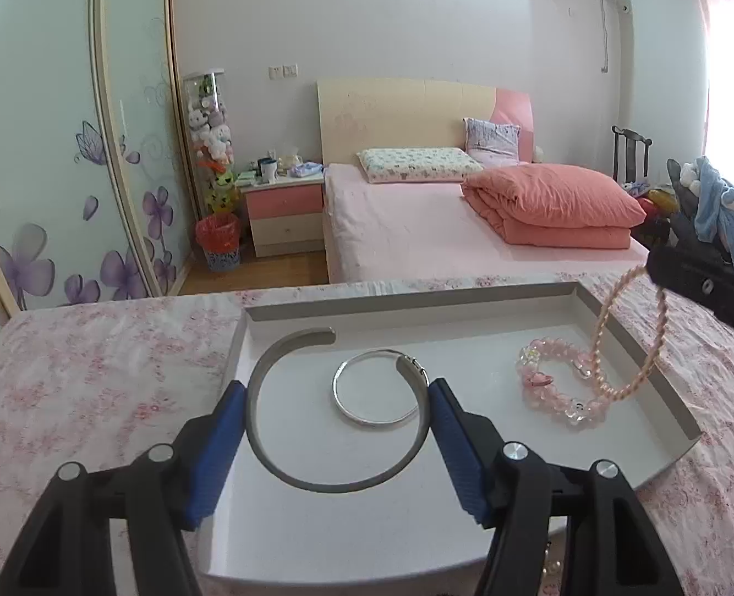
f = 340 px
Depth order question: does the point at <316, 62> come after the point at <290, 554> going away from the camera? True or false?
true

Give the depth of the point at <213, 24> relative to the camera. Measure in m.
1.409 m

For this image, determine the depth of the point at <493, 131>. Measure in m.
1.903 m

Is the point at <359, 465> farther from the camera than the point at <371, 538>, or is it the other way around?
the point at <359, 465>

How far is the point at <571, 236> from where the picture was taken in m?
1.102 m

